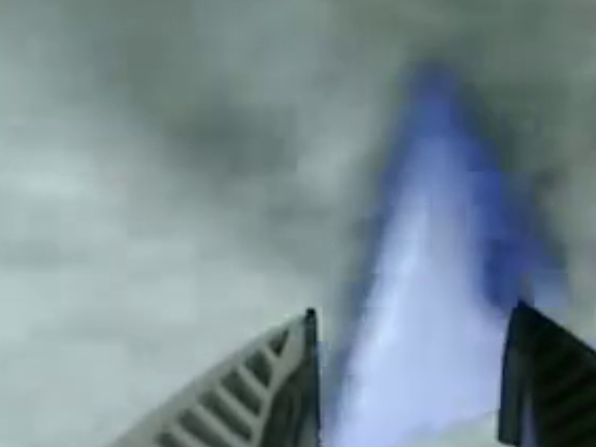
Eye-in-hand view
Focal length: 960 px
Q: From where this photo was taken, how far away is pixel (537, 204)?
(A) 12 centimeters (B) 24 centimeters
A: (A) 12 centimeters
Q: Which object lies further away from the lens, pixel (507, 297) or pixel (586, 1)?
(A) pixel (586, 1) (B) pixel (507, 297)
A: (B) pixel (507, 297)
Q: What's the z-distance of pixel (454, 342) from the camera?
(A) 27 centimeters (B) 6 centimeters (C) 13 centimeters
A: (C) 13 centimeters
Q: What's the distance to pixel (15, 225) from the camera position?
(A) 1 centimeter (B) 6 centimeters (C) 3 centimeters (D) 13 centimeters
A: (D) 13 centimeters
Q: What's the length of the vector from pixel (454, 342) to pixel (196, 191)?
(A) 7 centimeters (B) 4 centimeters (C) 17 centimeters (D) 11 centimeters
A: (B) 4 centimeters
